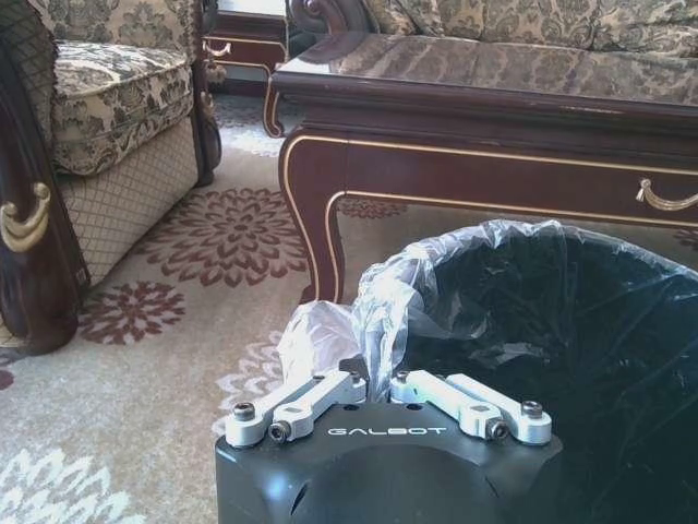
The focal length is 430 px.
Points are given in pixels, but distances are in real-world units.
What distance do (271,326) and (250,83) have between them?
1.987 metres

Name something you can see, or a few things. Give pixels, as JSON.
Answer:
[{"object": "black trash bin", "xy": [566, 360]}]

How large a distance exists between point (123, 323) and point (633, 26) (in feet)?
7.498

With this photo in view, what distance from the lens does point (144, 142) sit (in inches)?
37.24

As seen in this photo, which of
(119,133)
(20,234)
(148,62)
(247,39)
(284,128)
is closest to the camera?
(20,234)

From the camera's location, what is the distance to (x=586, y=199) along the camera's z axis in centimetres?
70.3

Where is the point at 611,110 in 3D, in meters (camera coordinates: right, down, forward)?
(0.368, -0.223, 0.600)

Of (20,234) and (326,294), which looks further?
(326,294)

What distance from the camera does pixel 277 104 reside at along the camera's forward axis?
185.5cm

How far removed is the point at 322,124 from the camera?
67.6 cm

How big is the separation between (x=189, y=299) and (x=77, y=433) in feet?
1.138

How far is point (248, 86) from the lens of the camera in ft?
8.026

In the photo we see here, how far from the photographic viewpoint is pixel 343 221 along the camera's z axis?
128.8 centimetres

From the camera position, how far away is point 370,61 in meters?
0.762

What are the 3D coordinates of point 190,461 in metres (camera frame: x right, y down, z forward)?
(-0.237, 0.285, 0.633)

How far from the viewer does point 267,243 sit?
1156 mm

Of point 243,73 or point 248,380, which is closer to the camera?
point 248,380

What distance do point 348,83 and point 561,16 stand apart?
1.882m
